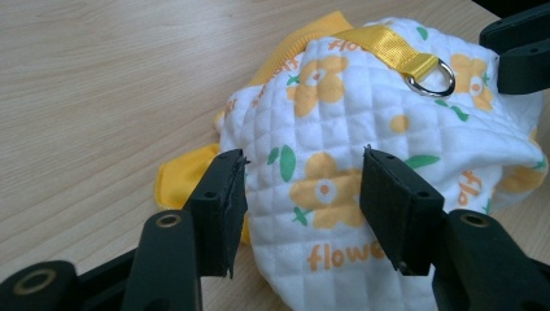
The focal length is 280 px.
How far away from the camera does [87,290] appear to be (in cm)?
5.9

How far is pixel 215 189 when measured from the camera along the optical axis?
74 millimetres

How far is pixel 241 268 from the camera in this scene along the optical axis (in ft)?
0.466

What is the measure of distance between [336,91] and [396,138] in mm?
34

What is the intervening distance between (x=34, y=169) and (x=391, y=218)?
179mm

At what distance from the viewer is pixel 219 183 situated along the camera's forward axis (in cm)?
7.7

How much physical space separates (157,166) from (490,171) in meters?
0.158

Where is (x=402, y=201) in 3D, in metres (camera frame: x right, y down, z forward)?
(0.032, 0.011, 0.070)

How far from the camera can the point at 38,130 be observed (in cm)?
16.3

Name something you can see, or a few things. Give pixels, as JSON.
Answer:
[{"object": "metal ring", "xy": [430, 80]}]

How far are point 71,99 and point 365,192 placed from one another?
0.617 ft

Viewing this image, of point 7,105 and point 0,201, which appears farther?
point 7,105

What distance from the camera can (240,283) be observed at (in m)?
0.138

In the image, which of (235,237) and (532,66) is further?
(532,66)

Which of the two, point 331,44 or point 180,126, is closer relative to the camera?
point 331,44

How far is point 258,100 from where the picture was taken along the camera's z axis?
136 millimetres

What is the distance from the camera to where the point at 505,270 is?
0.163 feet

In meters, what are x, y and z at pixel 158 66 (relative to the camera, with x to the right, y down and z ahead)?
(-0.086, -0.066, 0.206)
